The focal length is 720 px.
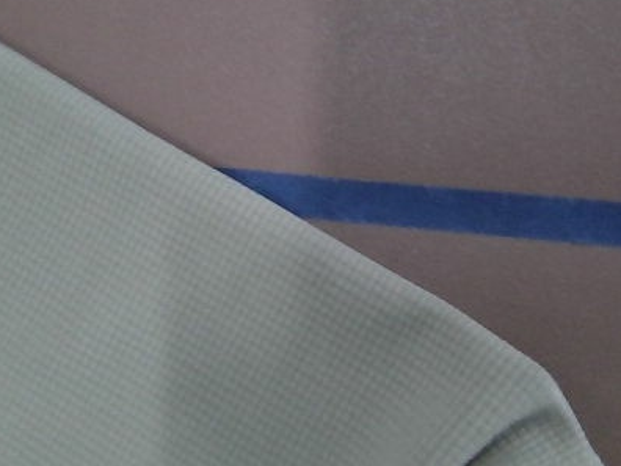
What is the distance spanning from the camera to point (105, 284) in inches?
6.96

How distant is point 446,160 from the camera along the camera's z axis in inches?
6.59

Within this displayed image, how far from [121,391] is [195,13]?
0.09 meters

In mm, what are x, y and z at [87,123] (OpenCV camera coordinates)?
(-54, -26, 179)

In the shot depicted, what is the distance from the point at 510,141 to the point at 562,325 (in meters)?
0.04

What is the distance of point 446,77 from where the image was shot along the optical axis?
0.17 m

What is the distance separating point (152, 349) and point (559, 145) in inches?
4.18

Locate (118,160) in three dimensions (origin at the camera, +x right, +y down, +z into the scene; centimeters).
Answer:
(-4.6, -1.7, 17.7)

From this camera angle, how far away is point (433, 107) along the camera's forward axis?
0.17m

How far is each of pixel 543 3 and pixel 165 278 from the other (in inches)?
4.27

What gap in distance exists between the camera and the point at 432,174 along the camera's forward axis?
168 millimetres

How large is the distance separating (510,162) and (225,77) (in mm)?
70

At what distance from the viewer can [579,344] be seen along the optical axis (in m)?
0.16

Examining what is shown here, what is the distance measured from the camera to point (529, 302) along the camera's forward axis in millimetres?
163

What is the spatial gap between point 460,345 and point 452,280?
0.01 meters

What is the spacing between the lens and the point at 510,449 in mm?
154

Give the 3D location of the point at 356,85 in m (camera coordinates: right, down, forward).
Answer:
(0.011, -0.034, 0.171)

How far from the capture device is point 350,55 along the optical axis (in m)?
0.17
